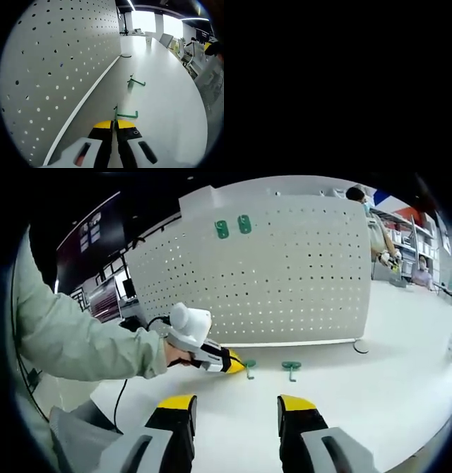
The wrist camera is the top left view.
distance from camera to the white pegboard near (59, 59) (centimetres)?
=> The depth is 8.9 centimetres.
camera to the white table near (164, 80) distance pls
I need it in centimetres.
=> Approximately 18.7 centimetres.
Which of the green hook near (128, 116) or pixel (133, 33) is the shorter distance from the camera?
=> The green hook near (128, 116) is nearer the lens.
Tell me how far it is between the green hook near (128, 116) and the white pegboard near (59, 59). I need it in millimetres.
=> approx 152 millimetres
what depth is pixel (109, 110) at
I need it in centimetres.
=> Close to 14.2 centimetres.
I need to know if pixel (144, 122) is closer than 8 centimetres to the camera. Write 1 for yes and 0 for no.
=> 0
